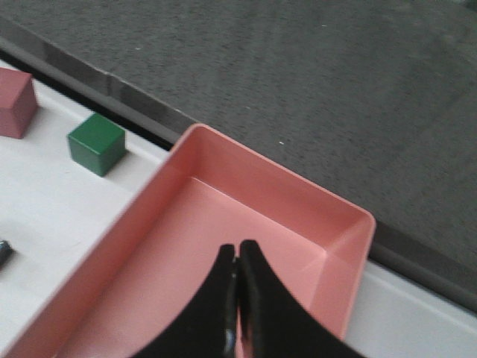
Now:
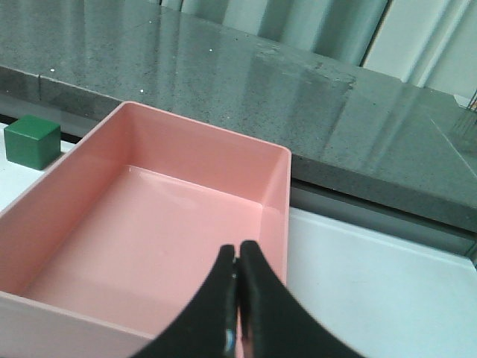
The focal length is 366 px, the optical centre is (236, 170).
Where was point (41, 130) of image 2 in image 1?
[103, 140]
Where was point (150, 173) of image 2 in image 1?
[213, 191]
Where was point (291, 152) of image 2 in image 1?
[376, 219]
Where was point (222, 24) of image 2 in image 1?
out of view
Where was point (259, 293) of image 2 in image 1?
on the gripper
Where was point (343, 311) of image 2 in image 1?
out of view
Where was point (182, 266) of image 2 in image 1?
hidden
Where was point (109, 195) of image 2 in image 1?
[166, 222]
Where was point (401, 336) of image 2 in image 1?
out of view
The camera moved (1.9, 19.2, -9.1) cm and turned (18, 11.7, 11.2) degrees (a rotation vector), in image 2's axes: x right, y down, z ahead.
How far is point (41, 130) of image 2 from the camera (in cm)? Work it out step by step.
Match in image 1: (103, 140)
Lens distortion: small
Without the rotation = (103, 140) rotated by (-18, -11.7, -11.2) degrees = (11, 298)
Shift in y = 298 − 130 = 168 px
Pixels from centre = 298 − 170 = 128 px
Depth = (focal length × move down − pixels from centre × move ahead) ÷ shift = (366 × 19.2 − 128 × (-9.1)) ÷ 168 = (7027.2 − (-1164.8)) ÷ 168 = 8192 ÷ 168 = 48.8 cm
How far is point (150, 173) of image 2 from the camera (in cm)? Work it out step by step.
Match in image 1: (213, 191)
Lens distortion: small
Without the rotation = (213, 191) rotated by (-18, -11.7, -11.2) degrees = (148, 328)
Shift in y = 328 − 173 = 155 px
Pixels from centre = 328 − 170 = 158 px
Depth = (focal length × move down − pixels from centre × move ahead) ÷ shift = (366 × 19.2 − 158 × (-9.1)) ÷ 155 = (7027.2 − (-1437.8)) ÷ 155 = 8465 ÷ 155 = 54.6 cm
